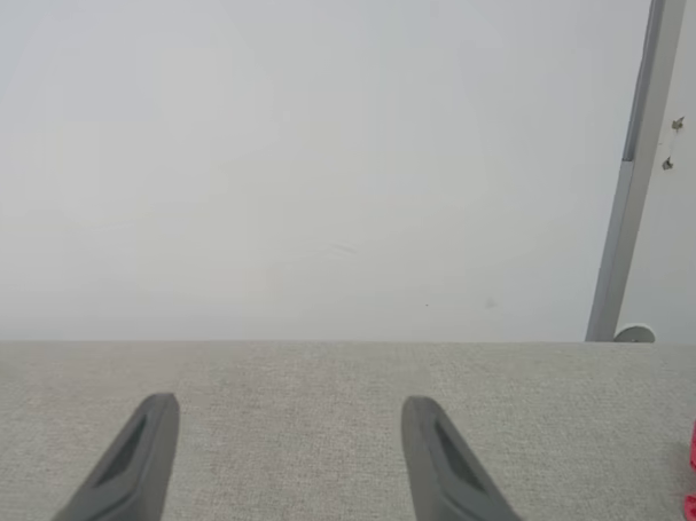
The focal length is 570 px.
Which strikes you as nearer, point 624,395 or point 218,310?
point 624,395

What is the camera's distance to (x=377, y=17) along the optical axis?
1.707 ft

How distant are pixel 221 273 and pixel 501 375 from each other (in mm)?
334

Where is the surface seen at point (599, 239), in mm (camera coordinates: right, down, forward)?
(251, -19, 606)

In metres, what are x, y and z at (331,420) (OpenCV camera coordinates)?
(-0.009, 0.094, 0.326)

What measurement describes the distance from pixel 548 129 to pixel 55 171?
484 millimetres

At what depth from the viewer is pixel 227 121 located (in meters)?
0.55

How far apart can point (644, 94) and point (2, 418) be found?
1.935 ft

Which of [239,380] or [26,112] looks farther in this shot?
[26,112]

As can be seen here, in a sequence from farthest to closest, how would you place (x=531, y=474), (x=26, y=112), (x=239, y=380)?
(x=26, y=112)
(x=239, y=380)
(x=531, y=474)

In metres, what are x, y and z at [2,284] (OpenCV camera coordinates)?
(-0.390, 0.026, 0.600)

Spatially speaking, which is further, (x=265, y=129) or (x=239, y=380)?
(x=265, y=129)

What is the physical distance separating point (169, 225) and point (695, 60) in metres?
0.51

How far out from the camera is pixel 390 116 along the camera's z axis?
1.817 ft

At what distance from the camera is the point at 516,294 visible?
0.62 m

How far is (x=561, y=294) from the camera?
626mm

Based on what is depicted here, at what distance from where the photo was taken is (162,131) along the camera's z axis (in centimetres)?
54.9

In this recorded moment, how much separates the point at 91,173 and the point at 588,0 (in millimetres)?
483

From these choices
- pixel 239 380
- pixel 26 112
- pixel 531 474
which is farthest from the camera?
pixel 26 112

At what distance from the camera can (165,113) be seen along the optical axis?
54.3 centimetres

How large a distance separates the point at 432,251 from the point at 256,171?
199 millimetres

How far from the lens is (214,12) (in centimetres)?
51.2

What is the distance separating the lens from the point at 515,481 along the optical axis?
28.1cm
